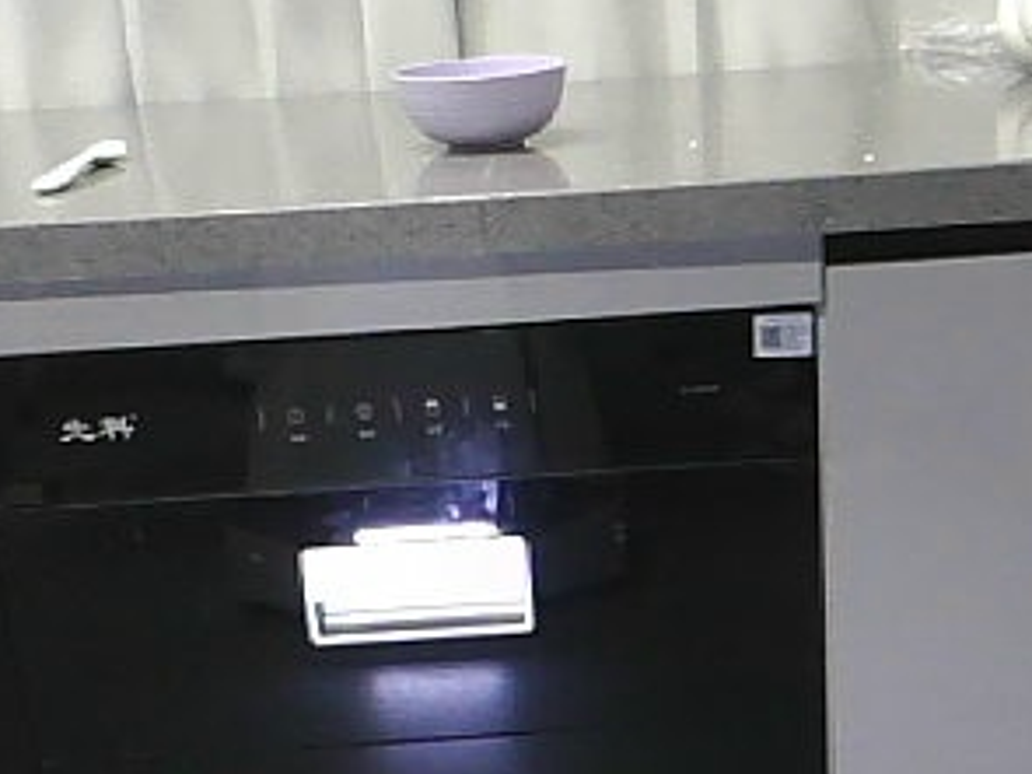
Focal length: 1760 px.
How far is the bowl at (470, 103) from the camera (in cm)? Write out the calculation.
True size ≈ 11.0 cm
Opposite edges: (408, 111), (557, 94)
Apparent size = √((557 - 408)² + (111 - 94)²) = 150 px
Depth = focal length · true size / apparent size = 1760 · 11.0 / 150 = 129.1 cm
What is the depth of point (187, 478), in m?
1.226
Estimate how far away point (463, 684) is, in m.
1.295
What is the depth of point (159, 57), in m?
1.725
